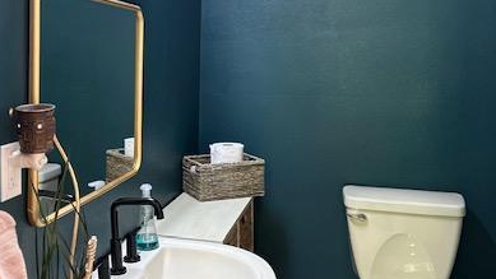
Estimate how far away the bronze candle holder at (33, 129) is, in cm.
112.2
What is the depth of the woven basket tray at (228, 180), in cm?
233.4
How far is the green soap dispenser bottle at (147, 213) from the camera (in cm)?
169.7
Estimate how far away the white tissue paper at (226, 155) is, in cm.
242.2
